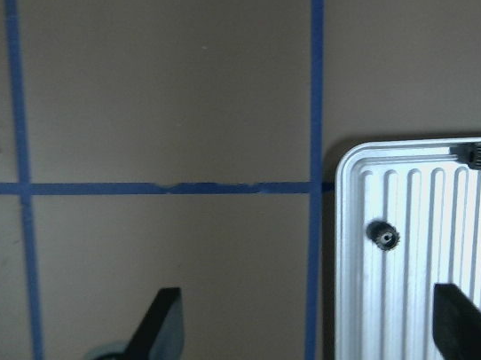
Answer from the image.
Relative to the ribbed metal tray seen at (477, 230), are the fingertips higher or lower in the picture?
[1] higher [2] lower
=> 2
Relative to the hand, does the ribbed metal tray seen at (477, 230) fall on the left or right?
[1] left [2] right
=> 2
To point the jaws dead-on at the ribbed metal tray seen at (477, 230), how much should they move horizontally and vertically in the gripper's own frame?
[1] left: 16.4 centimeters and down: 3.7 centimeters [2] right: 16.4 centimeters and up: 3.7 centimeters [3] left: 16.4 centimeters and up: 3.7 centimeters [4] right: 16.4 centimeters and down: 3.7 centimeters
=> 4
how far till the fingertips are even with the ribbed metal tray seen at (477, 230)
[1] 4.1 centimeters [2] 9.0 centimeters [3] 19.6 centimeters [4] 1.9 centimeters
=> 3
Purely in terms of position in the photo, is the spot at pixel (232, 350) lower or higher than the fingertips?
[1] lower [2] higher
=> 1
